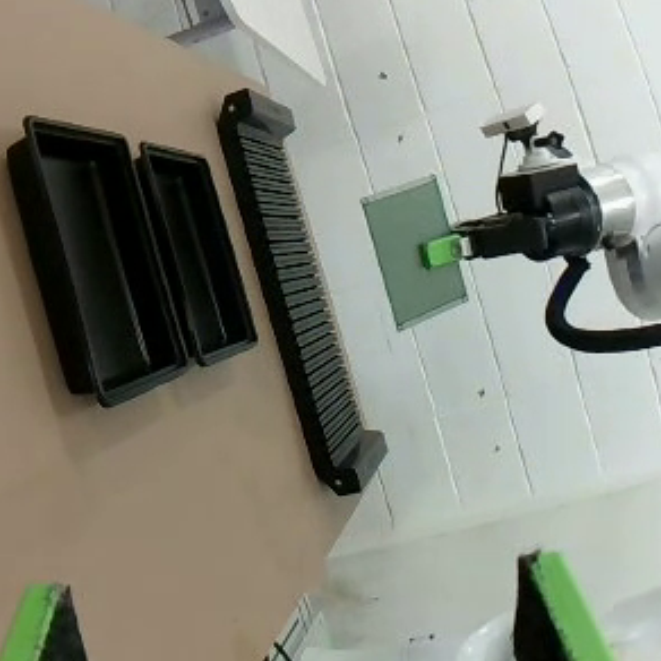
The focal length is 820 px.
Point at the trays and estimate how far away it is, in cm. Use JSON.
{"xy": [132, 254], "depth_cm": 60.4}
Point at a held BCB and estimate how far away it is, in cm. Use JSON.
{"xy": [415, 254], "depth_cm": 69.6}
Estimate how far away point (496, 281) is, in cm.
201.3
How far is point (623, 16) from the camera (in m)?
1.910
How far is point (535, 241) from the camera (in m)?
0.709
